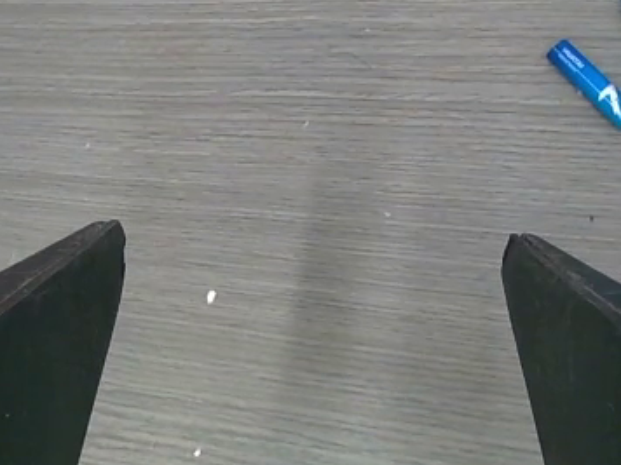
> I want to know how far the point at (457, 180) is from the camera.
27.1 centimeters
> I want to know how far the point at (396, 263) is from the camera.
27.3 centimeters
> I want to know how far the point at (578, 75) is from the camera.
25.6 centimeters
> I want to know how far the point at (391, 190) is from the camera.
27.8 centimeters
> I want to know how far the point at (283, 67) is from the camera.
29.8 centimeters
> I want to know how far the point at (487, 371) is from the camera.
25.9 centimeters
